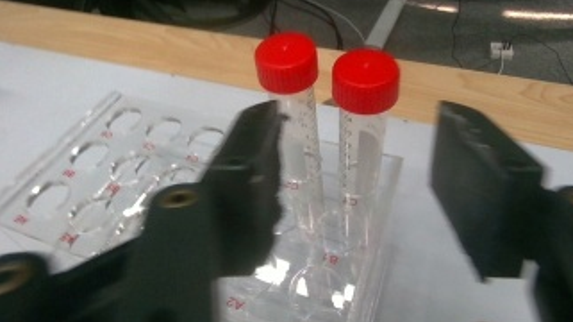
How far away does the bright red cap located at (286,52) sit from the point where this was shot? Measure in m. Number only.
0.126

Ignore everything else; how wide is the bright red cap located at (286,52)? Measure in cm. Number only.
2.0

